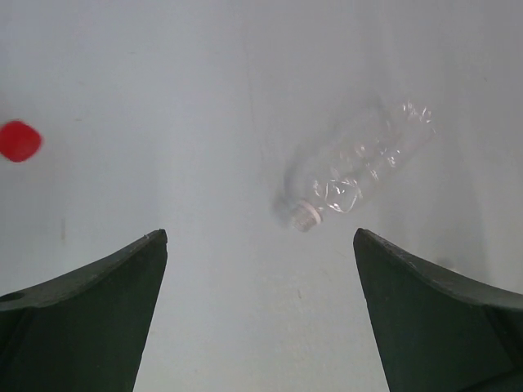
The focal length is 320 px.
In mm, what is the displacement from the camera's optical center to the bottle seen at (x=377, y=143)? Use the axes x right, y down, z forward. (143, -70, 404)
